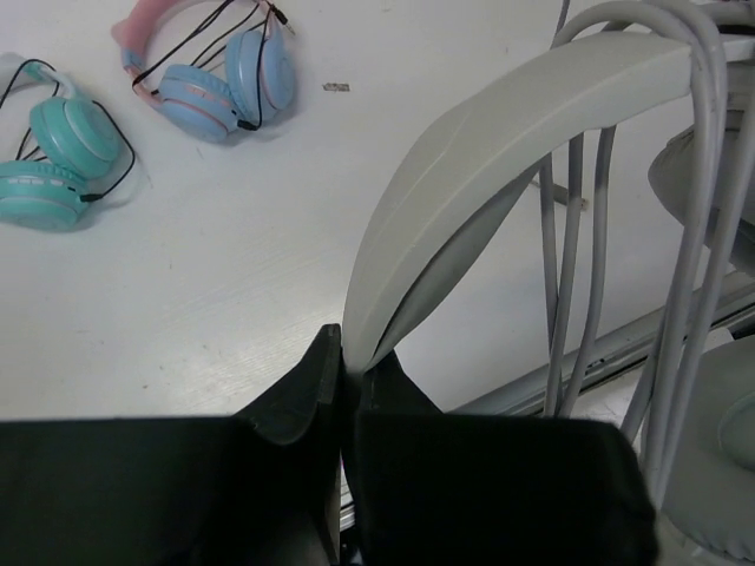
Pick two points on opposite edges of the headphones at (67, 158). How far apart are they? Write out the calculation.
Actual span ≈ 16.3 cm
Edge pixels: (67, 78), (67, 228)
Span in the image = 228 − 78 = 150 px
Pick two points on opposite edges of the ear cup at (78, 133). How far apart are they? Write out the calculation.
Actual span ≈ 7.5 cm
Edge pixels: (48, 156), (104, 115)
Span in the image = √((104 − 48)² + (156 − 115)²) = 69 px
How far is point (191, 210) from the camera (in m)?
0.519
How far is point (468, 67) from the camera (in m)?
0.538
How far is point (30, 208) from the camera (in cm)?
45.4
